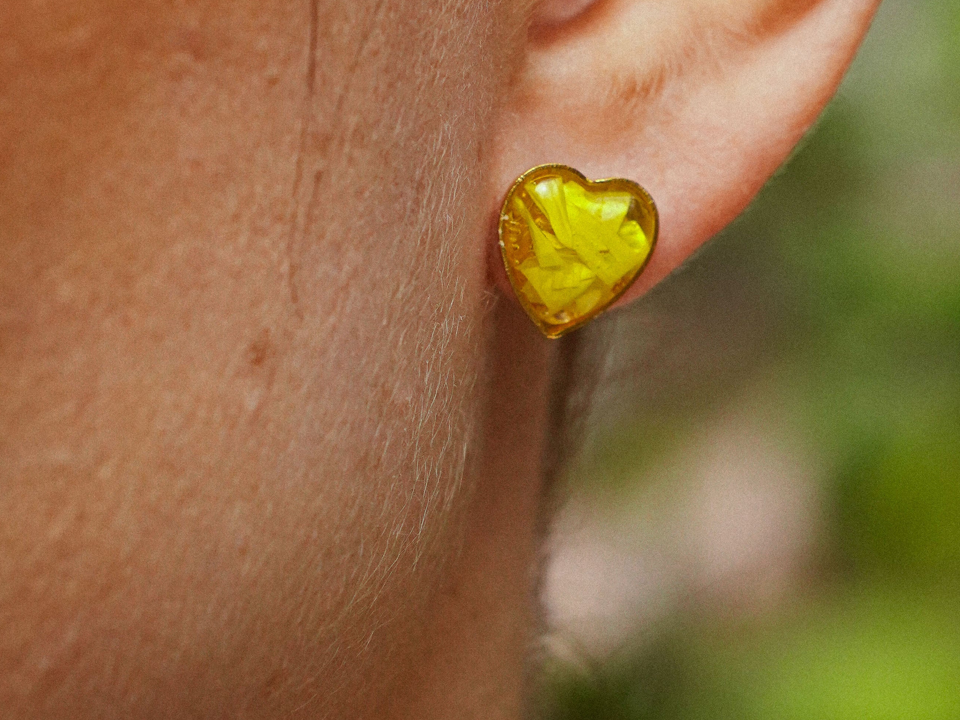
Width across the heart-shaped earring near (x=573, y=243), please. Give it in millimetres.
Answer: 12 millimeters
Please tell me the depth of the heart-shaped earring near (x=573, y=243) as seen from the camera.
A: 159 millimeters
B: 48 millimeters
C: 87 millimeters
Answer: A
